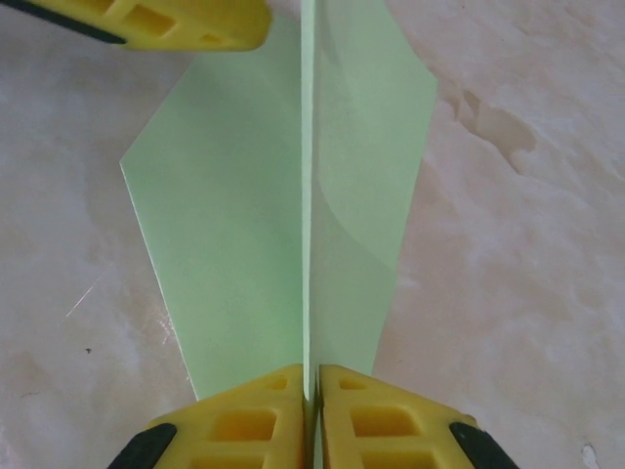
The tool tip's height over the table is 18 mm.
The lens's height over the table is 116 mm.
